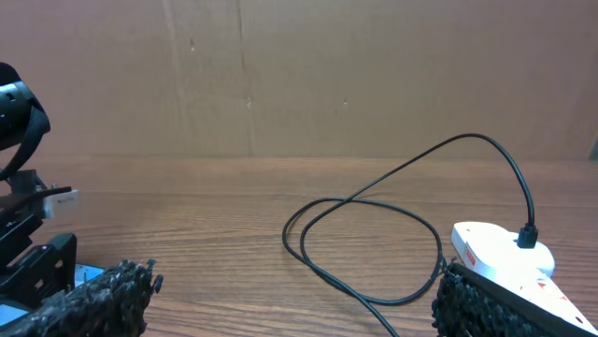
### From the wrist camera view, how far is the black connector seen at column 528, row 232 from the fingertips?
Approx. 30.9 centimetres.

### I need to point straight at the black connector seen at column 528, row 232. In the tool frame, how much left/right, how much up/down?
Right 23.0 centimetres, down 11.2 centimetres.

